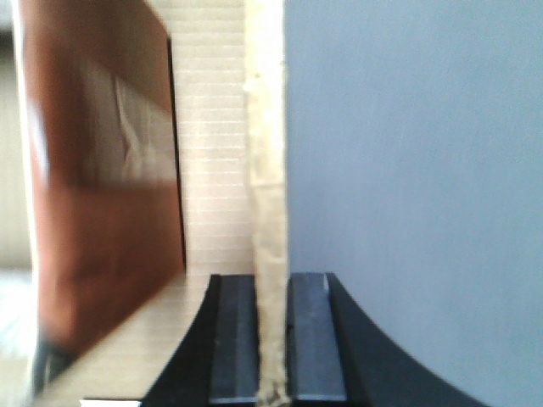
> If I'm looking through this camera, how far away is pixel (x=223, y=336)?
About 0.089 meters.
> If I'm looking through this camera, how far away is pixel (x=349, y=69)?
About 0.438 meters.
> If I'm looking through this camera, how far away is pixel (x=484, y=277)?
About 0.427 meters.
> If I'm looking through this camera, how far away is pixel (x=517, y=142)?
About 0.446 meters.
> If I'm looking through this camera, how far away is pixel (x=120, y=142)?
About 0.184 meters.
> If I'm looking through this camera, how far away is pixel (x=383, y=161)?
About 0.436 meters.
